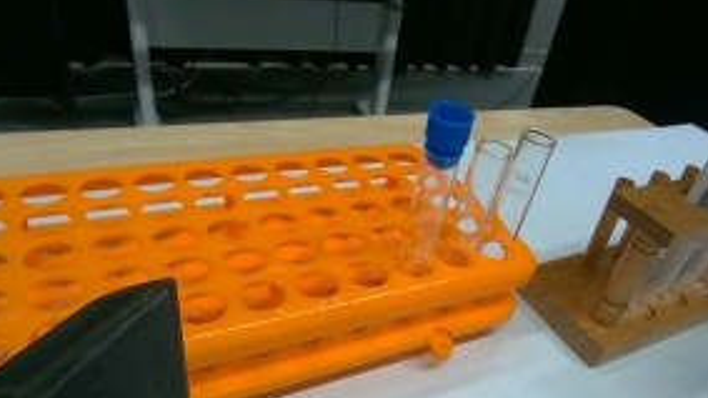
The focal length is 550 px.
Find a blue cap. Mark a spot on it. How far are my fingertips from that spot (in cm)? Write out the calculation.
Where the fingertips would meet: pixel (444, 317), depth ≈ 11.4 cm
Blue cap: pixel (451, 116), depth ≈ 19.1 cm
Ahead = object depth - fingertip depth = 19.1 - 11.4 = 7.7 cm
Right of the fingertips ≈ 0.9 cm
Down from the fingertips ≈ -6.5 cm
Total distance = √(ahead² + right² + down²) = √(7.7² + 0.9² + (-6.5)²) = 10.1 cm
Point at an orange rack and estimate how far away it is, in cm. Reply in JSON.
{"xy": [271, 229], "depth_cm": 24.7}
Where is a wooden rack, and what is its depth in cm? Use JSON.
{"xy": [584, 286], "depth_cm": 30.8}
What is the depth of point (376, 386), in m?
0.245
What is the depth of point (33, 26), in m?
1.323
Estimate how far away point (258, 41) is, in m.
1.632
